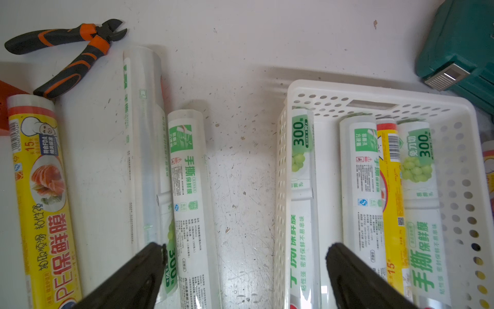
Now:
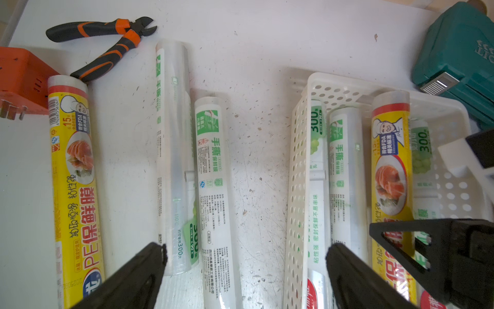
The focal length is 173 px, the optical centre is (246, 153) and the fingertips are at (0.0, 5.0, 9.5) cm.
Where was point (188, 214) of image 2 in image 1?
[162, 240]
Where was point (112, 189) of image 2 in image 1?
[87, 212]
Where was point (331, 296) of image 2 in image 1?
out of view
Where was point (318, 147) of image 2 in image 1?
[304, 163]
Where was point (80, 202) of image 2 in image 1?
[49, 231]
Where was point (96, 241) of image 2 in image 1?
[70, 269]
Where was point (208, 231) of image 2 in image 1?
[183, 259]
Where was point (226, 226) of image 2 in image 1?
[202, 252]
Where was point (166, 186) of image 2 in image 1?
[137, 211]
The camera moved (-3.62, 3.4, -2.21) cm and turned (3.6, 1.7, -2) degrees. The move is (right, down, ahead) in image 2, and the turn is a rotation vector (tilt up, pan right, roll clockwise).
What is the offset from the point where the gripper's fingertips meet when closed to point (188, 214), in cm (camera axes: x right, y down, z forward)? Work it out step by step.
Same point in image 1: (162, 240)
Lens distortion: small
Without the rotation = (162, 240) rotated by (-3.6, -1.7, 2) degrees = (149, 252)
Shift in x = 149 - 188 = -39 px
Pixels from centre = 149 - 246 = -97 px
Depth = (focal length * move right - pixels from centre * move ahead) / shift = (173 * (-3.62) - (-97) * (-2.21)) / (-39) = (-626.26 - 214.37) / (-39) = -840.63 / (-39) = 21.6 cm
Right of the camera: about -7.2 cm
Down from the camera: about 7.1 cm
From the fingertips = (right, down, depth) - fingertips = (-7.2, 7.1, 21.6) - (0.0, 5.0, 9.5) = (-7.2, 2.1, 12.1) cm
Between the fingers? no
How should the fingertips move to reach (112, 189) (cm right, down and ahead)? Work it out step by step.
Same point in image 1: (87, 212)
Lens distortion: small
Without the rotation = (87, 212) rotated by (-3.6, -1.7, 2) degrees = (71, 220)
Shift in x = 71 - 112 = -41 px
Pixels from centre = 71 - 246 = -175 px
Depth = (focal length * move right - pixels from centre * move ahead) / shift = (173 * (-3.62) - (-175) * (-2.21)) / (-41) = (-626.26 - 386.75) / (-41) = -1013.01 / (-41) = 24.7 cm
Right of the camera: about -19.3 cm
Down from the camera: about 4.9 cm
From the fingertips = (right, down, depth) - fingertips = (-19.3, 4.9, 24.7) - (0.0, 5.0, 9.5) = (-19.3, -0.1, 15.2) cm
Between the fingers? no
